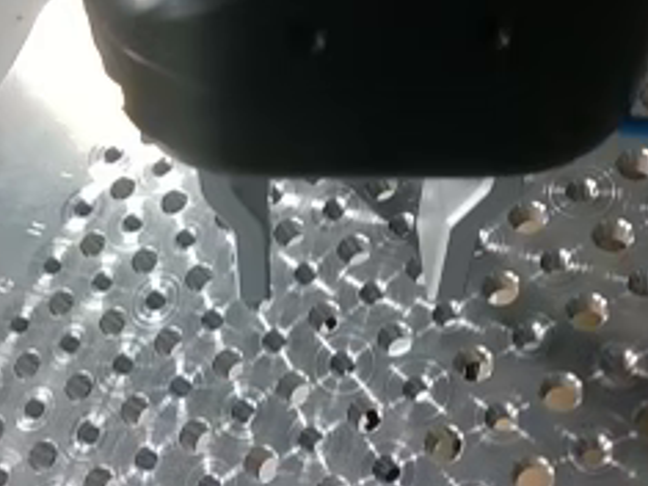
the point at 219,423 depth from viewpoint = 21.1 cm
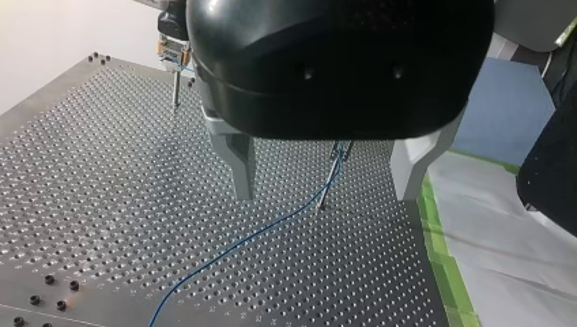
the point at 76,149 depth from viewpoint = 71.2 cm
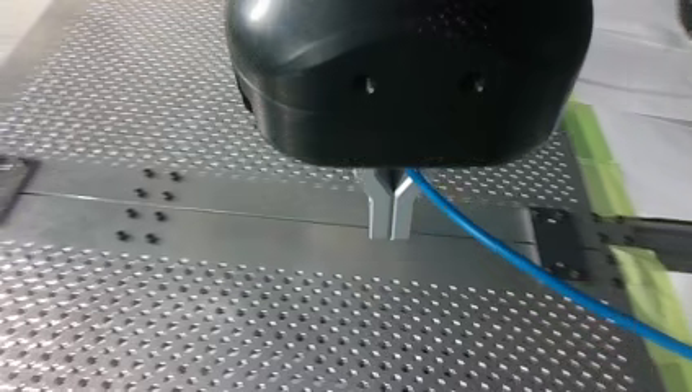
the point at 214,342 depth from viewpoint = 45.8 cm
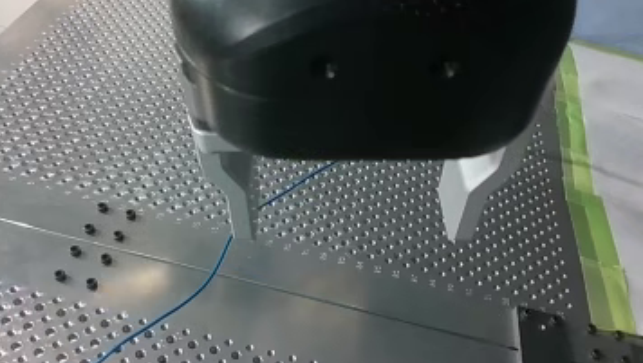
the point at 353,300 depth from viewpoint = 54.7 cm
